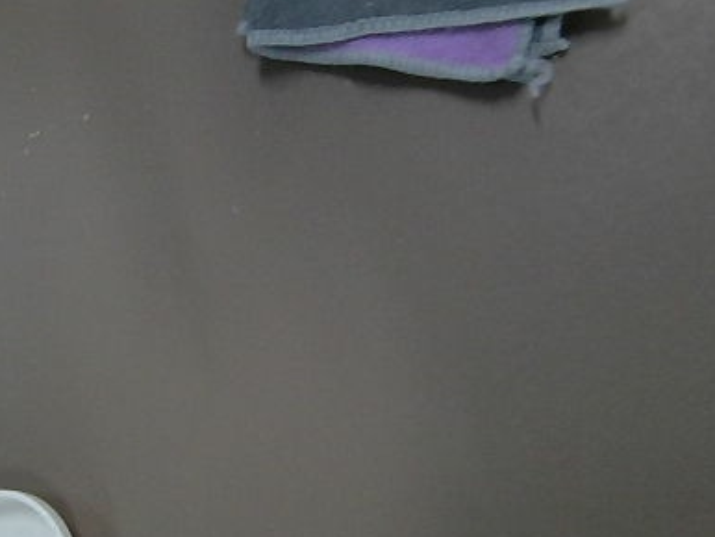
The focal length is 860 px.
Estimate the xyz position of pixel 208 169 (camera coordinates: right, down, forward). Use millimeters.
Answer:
(-60, -40, 346)

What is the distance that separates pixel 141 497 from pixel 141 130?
0.152 metres

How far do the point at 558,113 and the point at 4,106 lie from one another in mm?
241

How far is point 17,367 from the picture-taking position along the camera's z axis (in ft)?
1.198

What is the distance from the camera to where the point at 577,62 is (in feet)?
1.001

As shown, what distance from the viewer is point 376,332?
31.6cm

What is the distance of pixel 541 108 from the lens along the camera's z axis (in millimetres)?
307

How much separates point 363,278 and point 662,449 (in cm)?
11.7

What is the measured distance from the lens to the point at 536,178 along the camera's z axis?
30.5 centimetres

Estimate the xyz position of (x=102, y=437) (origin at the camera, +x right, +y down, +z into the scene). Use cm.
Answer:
(-10.6, 7.1, 34.8)

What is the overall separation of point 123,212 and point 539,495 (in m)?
0.200

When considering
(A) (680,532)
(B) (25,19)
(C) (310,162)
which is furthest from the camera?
(B) (25,19)

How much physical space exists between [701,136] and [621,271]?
1.94 inches

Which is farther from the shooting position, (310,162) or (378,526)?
(310,162)

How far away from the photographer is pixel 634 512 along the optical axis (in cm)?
28.1

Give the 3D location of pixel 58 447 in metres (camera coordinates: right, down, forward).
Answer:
(-0.128, 0.076, 0.354)

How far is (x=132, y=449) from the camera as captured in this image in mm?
342

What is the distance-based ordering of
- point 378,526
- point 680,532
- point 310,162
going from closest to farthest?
point 680,532, point 378,526, point 310,162

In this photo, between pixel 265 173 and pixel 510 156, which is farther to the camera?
pixel 265 173

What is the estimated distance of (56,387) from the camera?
1.174 feet

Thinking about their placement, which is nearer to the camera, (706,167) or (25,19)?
(706,167)

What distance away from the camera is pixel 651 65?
29.7cm

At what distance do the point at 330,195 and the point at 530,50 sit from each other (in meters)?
0.086
